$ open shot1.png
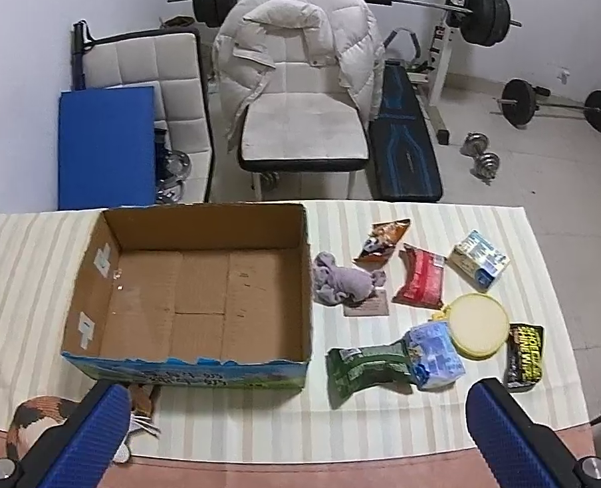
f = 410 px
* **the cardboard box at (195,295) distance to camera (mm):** 607
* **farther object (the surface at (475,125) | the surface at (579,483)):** surface at (475,125)
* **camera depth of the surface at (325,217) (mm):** 713
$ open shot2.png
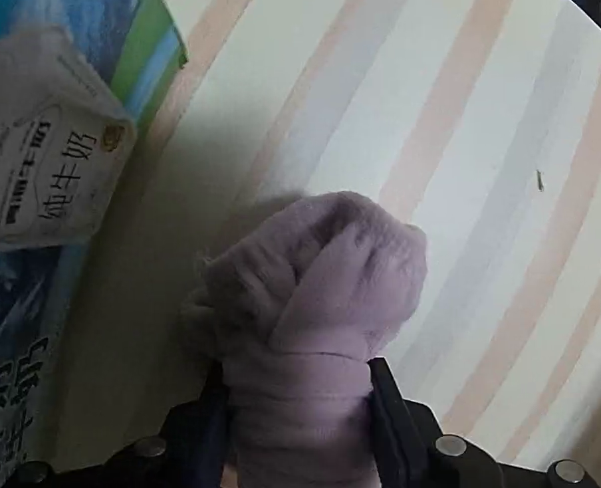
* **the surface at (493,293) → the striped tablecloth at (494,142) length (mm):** 52
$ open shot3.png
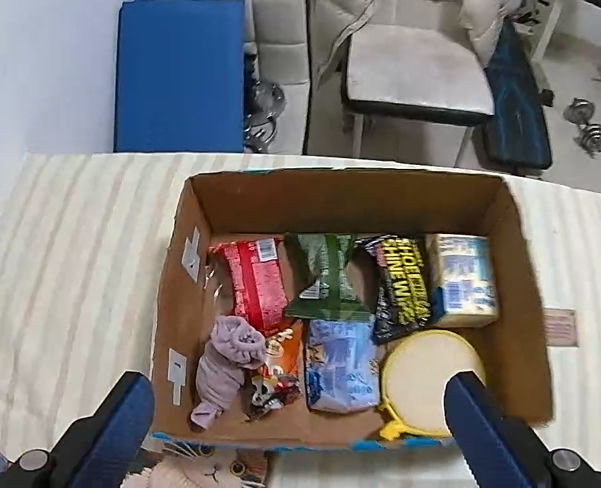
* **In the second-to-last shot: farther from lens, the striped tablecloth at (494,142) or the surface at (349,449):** striped tablecloth at (494,142)
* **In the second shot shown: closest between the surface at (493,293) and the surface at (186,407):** surface at (186,407)
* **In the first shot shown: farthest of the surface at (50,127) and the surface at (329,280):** surface at (50,127)
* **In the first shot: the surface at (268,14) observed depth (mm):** 1179
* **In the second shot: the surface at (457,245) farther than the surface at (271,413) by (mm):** 32
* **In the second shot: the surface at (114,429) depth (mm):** 126
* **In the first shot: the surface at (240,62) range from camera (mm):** 1293
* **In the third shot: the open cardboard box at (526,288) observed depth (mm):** 324
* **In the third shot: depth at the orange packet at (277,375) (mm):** 329
